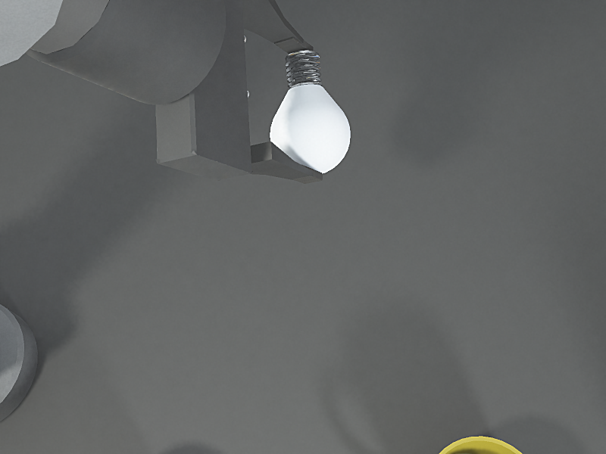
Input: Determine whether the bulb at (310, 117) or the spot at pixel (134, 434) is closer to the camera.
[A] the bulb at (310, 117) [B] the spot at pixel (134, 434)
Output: A
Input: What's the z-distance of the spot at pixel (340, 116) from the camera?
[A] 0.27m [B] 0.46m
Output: B
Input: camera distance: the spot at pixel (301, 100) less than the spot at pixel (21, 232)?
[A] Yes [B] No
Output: A
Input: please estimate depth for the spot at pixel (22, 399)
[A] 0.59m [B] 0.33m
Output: A
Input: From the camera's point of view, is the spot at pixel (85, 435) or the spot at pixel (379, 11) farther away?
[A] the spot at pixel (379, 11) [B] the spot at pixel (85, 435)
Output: A
